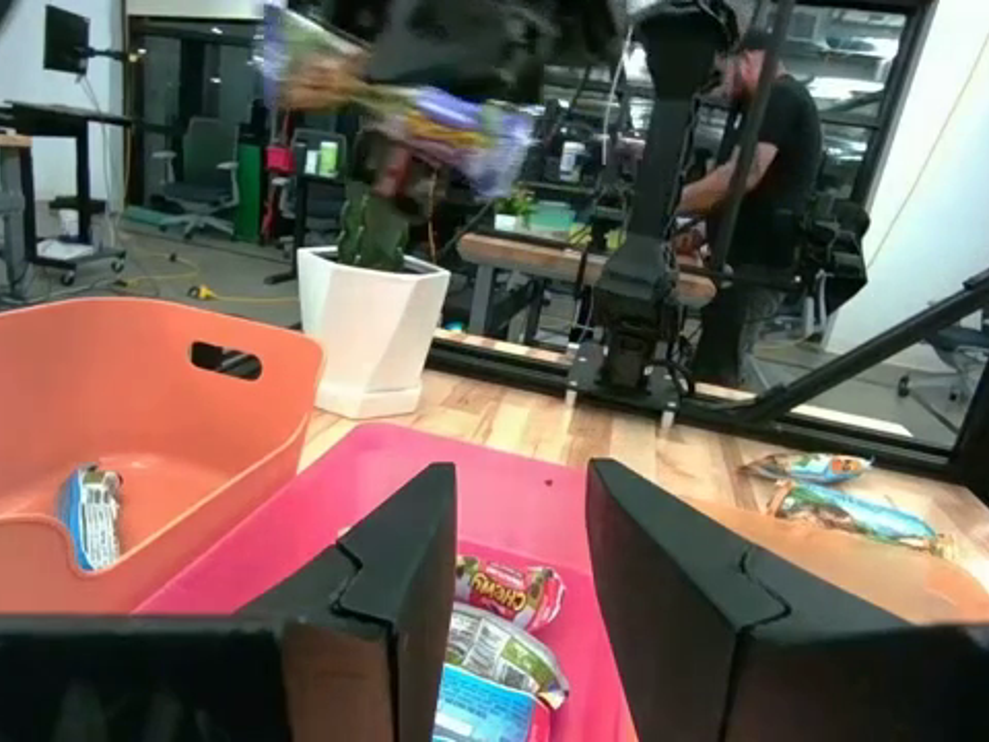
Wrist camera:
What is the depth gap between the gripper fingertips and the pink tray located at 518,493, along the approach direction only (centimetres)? Around 30.8 cm forward.
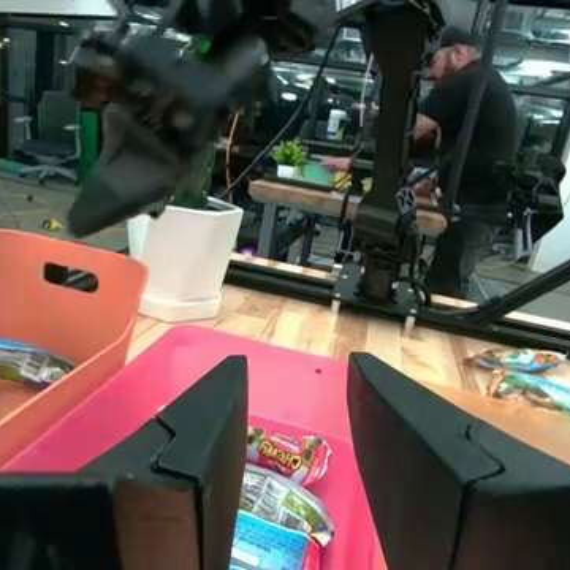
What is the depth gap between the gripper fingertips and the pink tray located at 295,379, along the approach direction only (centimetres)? Around 30.7 cm forward.
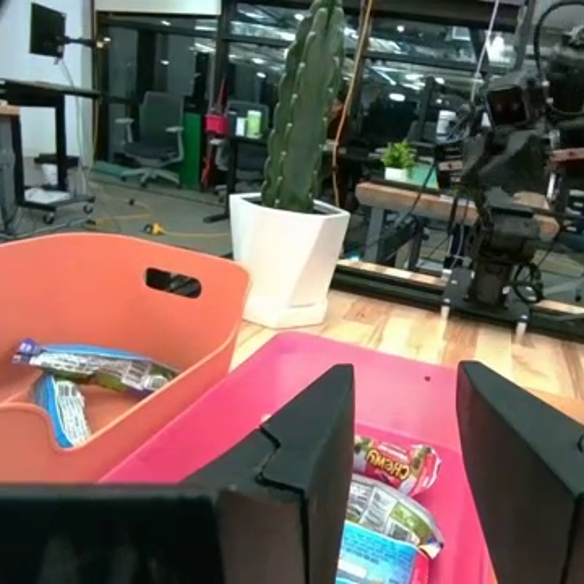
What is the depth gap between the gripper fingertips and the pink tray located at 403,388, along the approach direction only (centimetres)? Around 30.8 cm forward.
